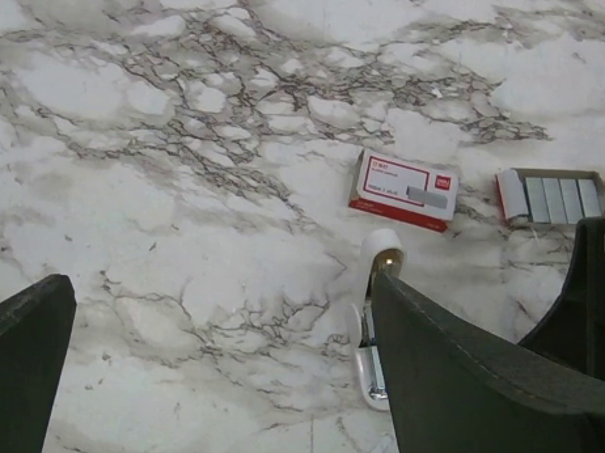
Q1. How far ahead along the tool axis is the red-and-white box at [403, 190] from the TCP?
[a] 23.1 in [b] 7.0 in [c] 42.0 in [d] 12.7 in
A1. b

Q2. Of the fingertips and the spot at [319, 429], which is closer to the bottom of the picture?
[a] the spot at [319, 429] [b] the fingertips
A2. a

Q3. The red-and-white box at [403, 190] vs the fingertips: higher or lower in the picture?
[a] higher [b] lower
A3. a

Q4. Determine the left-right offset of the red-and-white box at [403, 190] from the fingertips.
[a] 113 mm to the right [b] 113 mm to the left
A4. a

